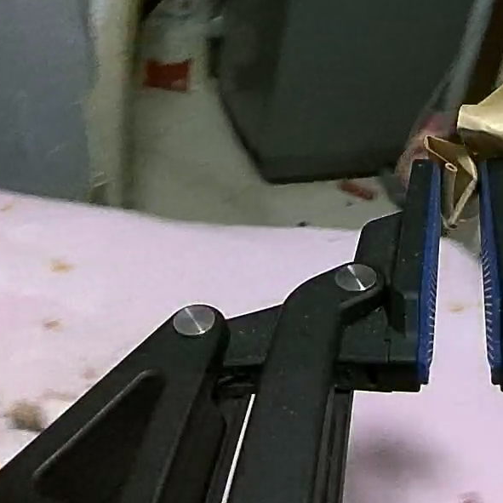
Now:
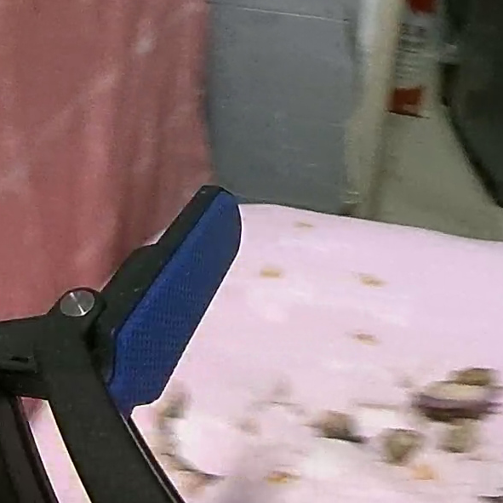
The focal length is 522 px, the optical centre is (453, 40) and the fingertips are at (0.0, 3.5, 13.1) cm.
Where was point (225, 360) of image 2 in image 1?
out of view
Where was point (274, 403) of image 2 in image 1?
out of view
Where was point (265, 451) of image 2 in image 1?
out of view
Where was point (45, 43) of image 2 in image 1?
out of view
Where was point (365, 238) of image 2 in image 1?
[63, 222]
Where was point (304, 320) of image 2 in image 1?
out of view
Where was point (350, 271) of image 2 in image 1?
[42, 257]
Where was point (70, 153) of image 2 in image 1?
out of view
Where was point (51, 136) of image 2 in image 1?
out of view
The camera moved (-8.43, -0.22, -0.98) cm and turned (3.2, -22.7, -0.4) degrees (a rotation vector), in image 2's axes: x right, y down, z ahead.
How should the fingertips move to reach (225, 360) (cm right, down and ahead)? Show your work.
In image 1: out of view, so can't triangulate
Estimated depth ~ 22.0 cm
Right of the camera ~ -12.2 cm
Down from the camera ~ 17.0 cm
From the fingertips = (right, down, depth) - fingertips = (-12.2, 17.0, 22.0) - (0.0, 3.5, 13.1) = (-12.2, 13.5, 8.9) cm
Between the fingers? no
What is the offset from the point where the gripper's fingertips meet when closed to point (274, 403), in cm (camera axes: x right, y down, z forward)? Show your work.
In image 1: out of view, so can't triangulate
Estimated depth ~ 20.3 cm
Right of the camera ~ -9.0 cm
Down from the camera ~ 18.1 cm
From the fingertips = (right, down, depth) - fingertips = (-9.0, 18.1, 20.3) - (0.0, 3.5, 13.1) = (-9.0, 14.6, 7.2) cm
Between the fingers? no
